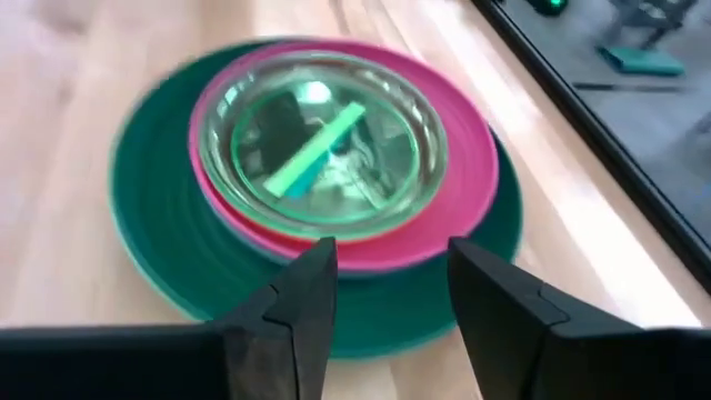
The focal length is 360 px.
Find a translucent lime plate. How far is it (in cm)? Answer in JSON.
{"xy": [322, 145], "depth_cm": 23.7}
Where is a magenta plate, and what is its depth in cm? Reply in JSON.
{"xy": [467, 145], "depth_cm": 24.0}
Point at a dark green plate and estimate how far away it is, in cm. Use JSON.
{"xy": [156, 222], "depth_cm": 18.7}
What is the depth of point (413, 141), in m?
0.242
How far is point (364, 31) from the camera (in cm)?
41.9
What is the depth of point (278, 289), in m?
0.072
